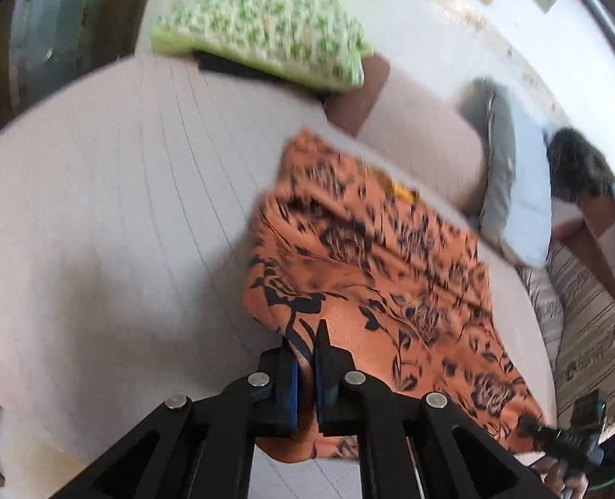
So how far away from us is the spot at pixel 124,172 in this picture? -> Approximately 25.0 centimeters
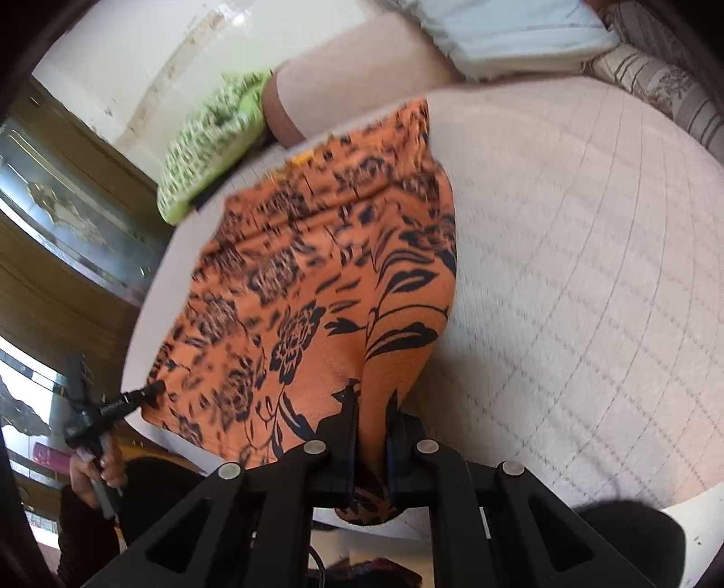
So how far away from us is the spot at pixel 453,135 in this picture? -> Approximately 30.7 centimeters
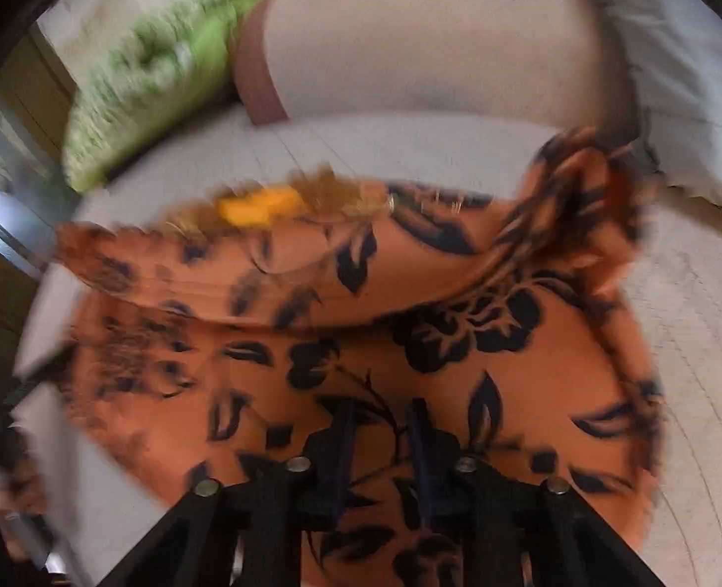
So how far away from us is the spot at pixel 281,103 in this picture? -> Approximately 33.7 centimeters
